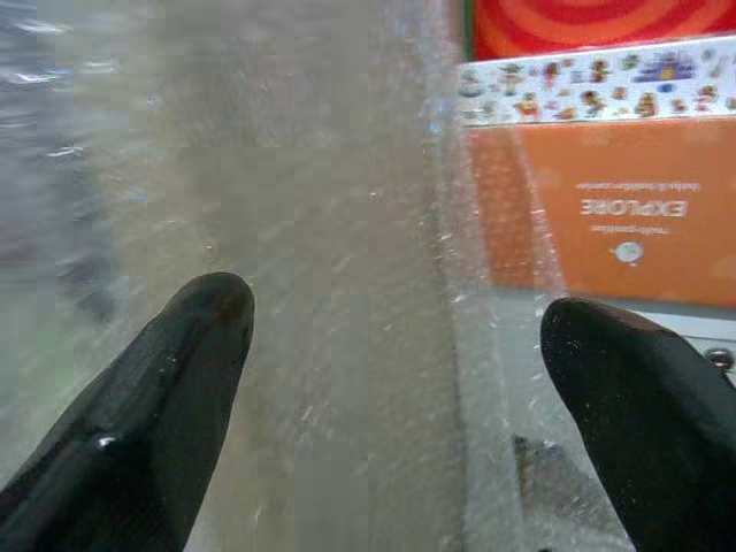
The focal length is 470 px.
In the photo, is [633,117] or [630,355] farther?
[633,117]

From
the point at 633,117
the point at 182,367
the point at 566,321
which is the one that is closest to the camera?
the point at 182,367

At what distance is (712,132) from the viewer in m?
0.30

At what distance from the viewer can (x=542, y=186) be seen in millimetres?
334

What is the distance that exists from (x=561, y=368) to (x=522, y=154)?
26.3cm

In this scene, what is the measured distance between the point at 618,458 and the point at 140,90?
0.458ft

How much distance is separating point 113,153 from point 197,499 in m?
0.10

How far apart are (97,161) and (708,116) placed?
33.9cm

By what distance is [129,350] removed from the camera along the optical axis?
6.9cm

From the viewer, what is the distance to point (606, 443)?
0.08 m

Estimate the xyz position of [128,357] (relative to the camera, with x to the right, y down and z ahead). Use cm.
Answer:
(-3.3, 1.1, 6.7)

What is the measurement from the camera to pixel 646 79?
1.034ft

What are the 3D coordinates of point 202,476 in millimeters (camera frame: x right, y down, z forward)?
(-27, 32, 76)

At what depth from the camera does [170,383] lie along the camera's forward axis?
64 millimetres

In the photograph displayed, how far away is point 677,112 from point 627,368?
308mm

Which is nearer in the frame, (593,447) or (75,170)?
(593,447)

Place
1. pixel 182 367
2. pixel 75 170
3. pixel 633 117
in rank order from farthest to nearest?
1. pixel 633 117
2. pixel 75 170
3. pixel 182 367

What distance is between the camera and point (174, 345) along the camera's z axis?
0.07 metres

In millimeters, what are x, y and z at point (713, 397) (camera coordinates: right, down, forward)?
(42, 15, 61)

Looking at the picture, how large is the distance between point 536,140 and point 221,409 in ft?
0.99

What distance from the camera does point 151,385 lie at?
0.06m

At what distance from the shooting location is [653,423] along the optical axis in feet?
0.22

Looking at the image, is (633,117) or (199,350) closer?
(199,350)
